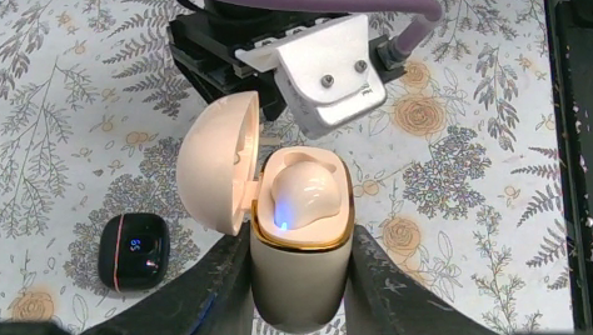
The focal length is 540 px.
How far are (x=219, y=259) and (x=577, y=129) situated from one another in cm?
38.8

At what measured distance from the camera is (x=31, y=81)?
445 millimetres

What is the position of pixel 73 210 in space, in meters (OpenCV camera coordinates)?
(-0.159, 0.031, 0.386)

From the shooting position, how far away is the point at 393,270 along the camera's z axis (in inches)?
4.21

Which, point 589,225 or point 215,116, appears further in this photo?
point 589,225

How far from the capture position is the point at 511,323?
34.2 cm

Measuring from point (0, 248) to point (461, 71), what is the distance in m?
0.38

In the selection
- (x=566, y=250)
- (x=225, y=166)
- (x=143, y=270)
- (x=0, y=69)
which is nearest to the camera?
(x=225, y=166)

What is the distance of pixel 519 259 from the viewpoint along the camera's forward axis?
14.34 inches

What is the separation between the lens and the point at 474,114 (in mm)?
425

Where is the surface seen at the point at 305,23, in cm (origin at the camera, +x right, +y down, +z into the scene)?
(0.5, -8.2, 30.4)

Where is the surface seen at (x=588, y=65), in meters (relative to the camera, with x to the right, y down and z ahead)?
(0.247, -0.086, 0.448)

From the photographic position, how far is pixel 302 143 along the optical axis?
0.41 m

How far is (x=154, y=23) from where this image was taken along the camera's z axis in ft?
1.57

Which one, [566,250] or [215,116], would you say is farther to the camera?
[566,250]

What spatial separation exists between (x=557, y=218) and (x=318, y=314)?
1.043 feet

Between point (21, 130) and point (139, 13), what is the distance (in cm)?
14.6

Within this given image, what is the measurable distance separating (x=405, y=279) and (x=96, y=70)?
1.342ft

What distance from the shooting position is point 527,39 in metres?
0.47

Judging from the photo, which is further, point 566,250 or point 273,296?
point 566,250

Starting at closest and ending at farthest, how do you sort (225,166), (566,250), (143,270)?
(225,166), (143,270), (566,250)

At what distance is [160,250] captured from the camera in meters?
0.35

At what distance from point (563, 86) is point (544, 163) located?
8.7 centimetres
